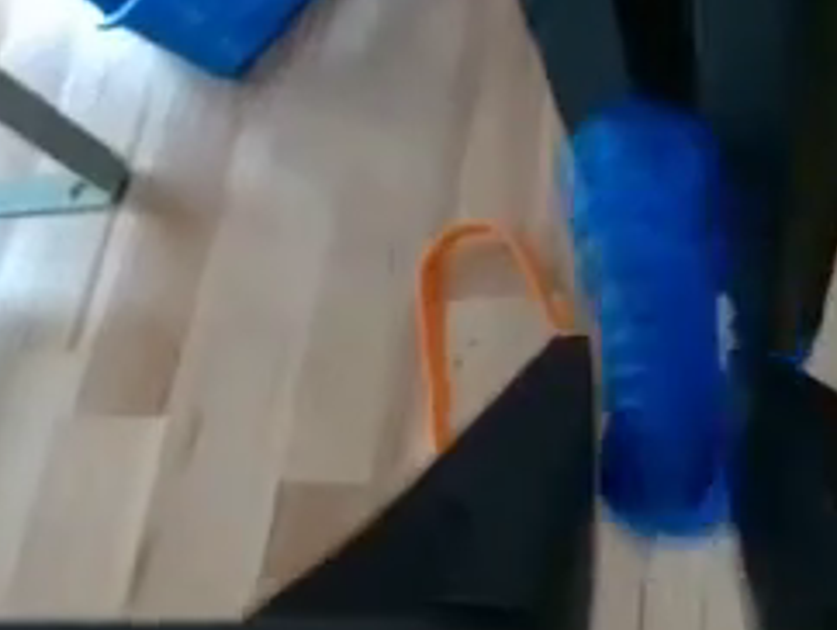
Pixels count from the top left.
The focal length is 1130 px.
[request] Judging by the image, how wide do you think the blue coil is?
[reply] 10 mm
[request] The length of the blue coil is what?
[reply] 39 mm
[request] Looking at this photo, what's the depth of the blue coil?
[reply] 103 mm
